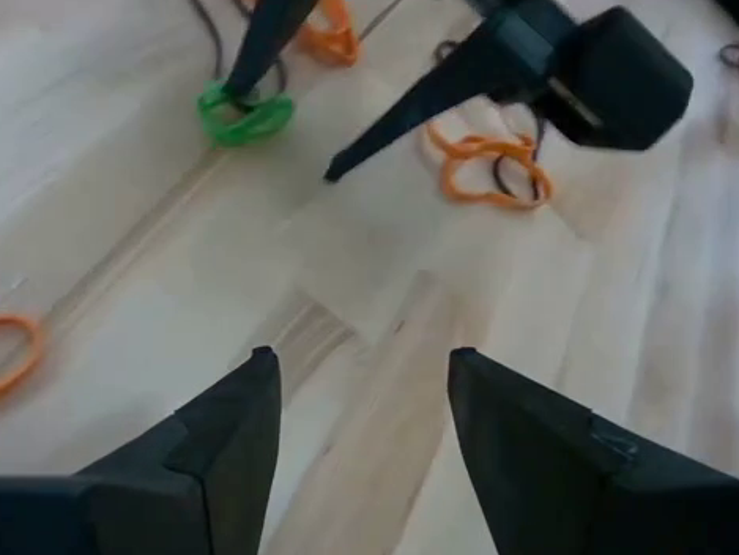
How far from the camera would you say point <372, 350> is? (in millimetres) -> 209 mm
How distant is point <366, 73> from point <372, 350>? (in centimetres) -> 14.5 cm
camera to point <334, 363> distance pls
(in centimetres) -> 19.8 cm
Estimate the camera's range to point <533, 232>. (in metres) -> 0.284 m
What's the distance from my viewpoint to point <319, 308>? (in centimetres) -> 20.3 cm
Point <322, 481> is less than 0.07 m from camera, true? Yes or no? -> No
